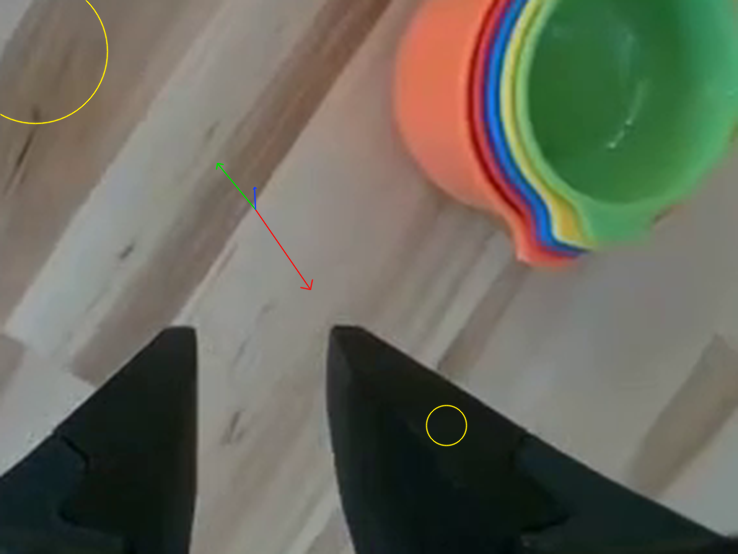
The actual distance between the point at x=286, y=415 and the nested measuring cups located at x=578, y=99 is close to 13 centimeters.
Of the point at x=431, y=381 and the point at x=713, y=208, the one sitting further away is the point at x=713, y=208.
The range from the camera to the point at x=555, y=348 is 32 centimeters.
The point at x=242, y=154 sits 25 centimeters from the camera.
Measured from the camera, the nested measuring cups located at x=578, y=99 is 25 centimeters away.
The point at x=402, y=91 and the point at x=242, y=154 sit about 5 centimeters from each other.
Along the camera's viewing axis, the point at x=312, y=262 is 27 centimeters out.
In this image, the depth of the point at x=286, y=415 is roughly 28 centimeters.
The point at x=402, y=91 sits 25 centimeters from the camera.
